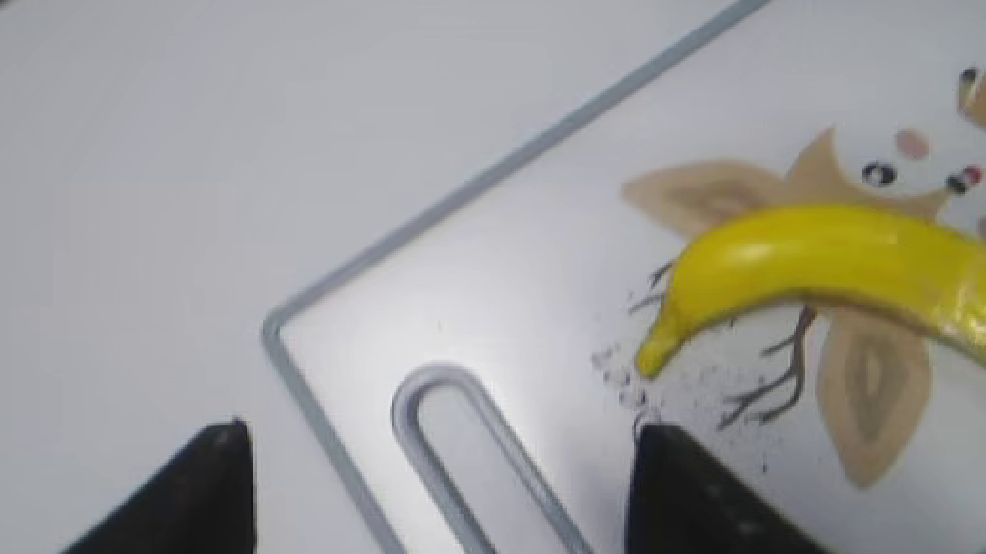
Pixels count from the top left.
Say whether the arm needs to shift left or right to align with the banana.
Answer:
right
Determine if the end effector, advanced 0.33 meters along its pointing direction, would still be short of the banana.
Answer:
No.
